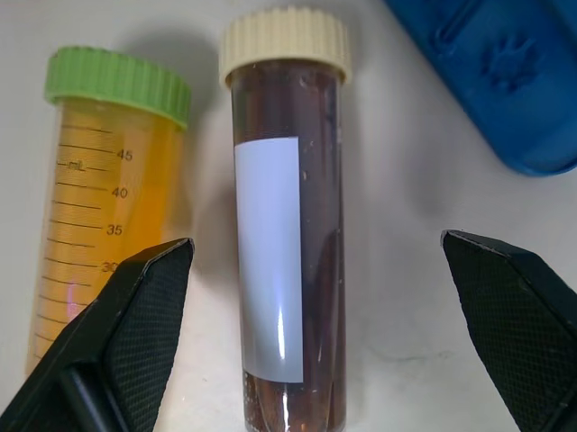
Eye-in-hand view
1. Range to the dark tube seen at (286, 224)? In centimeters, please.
It's 9 cm away.
